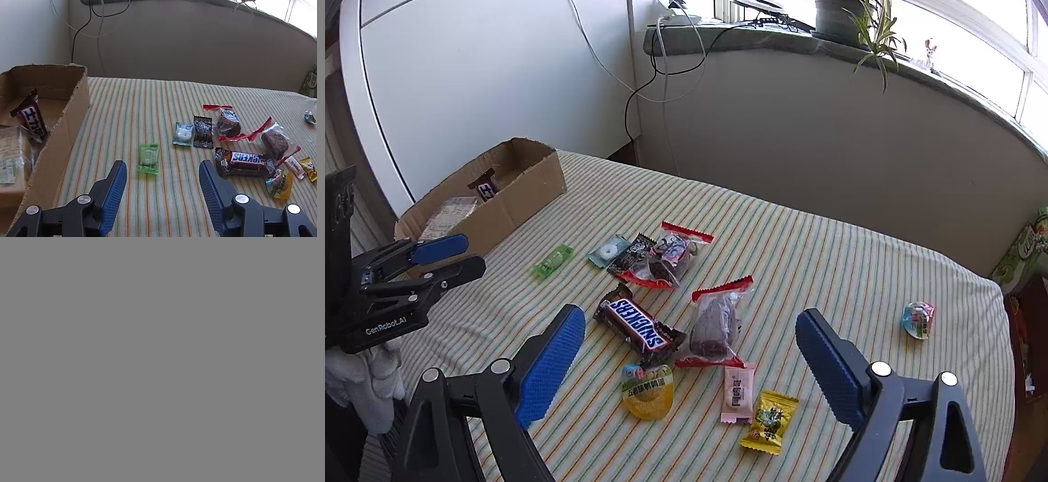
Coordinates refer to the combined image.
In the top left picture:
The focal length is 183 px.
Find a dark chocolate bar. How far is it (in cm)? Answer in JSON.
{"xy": [31, 118], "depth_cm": 16.2}
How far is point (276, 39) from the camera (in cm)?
63.4
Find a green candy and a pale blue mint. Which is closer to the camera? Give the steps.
Green candy: pixel (148, 158), depth ≈ 20.6 cm
Pale blue mint: pixel (183, 134), depth ≈ 24.2 cm
Compare the depths: 20.6 < 24.2
Answer: green candy
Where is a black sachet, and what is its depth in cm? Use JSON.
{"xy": [203, 132], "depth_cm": 24.6}
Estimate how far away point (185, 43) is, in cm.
62.2
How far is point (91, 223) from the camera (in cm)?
6.5
